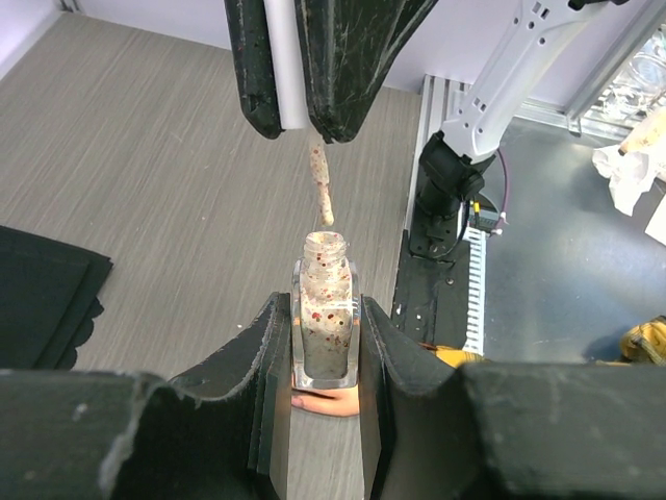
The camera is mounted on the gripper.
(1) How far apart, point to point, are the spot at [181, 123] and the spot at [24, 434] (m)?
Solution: 0.717 m
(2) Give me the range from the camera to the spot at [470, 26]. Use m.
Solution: 0.708 m
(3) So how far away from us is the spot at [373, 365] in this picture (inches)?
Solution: 3.4 in
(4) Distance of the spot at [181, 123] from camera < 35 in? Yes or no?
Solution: Yes
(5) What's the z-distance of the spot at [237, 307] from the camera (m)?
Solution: 0.532 m
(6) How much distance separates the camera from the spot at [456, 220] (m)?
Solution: 0.625 m
